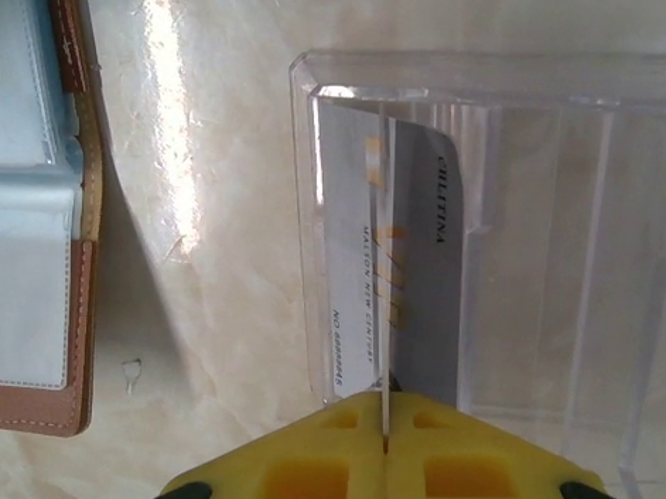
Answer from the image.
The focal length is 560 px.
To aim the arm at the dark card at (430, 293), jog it 0.01 m to the right and 0.01 m up.
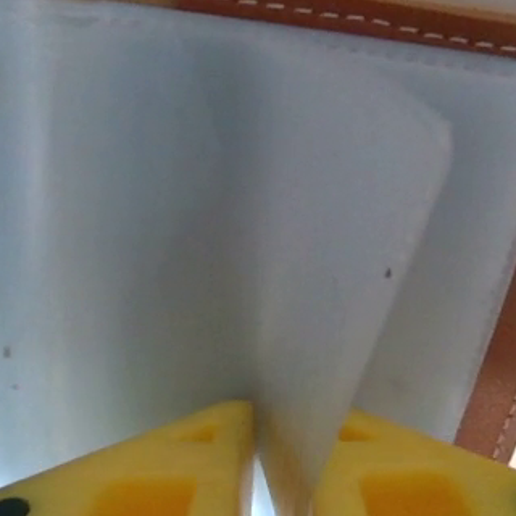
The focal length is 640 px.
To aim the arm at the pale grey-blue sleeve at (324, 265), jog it 0.01 m to the right and 0.03 m up.
